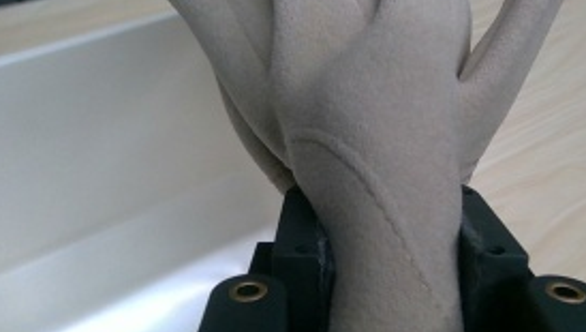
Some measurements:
- Estimate the camera's range to the surface at (167, 151). (Unit: mm) Roughly is fine. Tell me briefly.
- 288 mm, roughly.
- As seen in the photo, which lies farther from the camera: the surface at (368, 183) or the surface at (535, 125)? Tell me briefly.
- the surface at (535, 125)
- Depth estimate for the surface at (208, 183), please. (Unit: mm) Roughly is fine. Tell me briefly.
- Maybe 331 mm.
- Which is nearer in depth, the surface at (338, 138) or the surface at (80, 3)? Tell me briefly.
- Should be the surface at (338, 138).
- In the actual world, the surface at (208, 183) is how far from the surface at (80, 3) (mm)? Roughly is fine. Tell me briefly.
- 207 mm
- Depth to the surface at (437, 245), please. (Unit: mm) Roughly is fine. Tell me briefly.
- Around 82 mm.
